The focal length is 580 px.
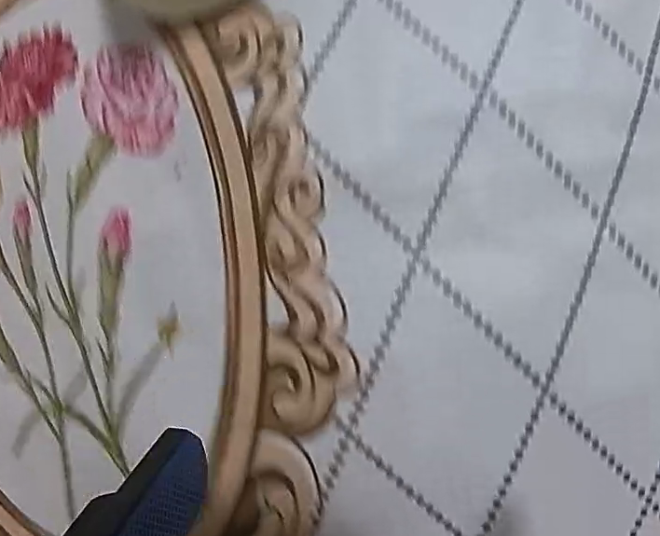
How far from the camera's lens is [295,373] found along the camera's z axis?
18.9 cm

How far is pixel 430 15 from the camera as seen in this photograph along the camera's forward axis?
0.637ft

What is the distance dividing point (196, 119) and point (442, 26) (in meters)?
0.094

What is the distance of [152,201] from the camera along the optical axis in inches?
7.74

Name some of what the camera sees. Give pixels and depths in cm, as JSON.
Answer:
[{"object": "round table", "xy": [534, 198], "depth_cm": 18.7}]

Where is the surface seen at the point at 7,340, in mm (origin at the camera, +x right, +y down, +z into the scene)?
(-127, 27, 198)

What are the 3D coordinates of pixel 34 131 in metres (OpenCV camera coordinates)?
(-0.118, -0.052, 0.201)

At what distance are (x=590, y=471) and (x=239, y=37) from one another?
20.2 cm

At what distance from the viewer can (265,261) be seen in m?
0.192

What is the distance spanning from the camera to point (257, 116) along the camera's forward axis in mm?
195

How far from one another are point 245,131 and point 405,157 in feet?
0.184

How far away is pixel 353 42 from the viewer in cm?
19.5

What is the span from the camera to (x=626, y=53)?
18.8 centimetres

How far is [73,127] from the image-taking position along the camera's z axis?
0.656 ft
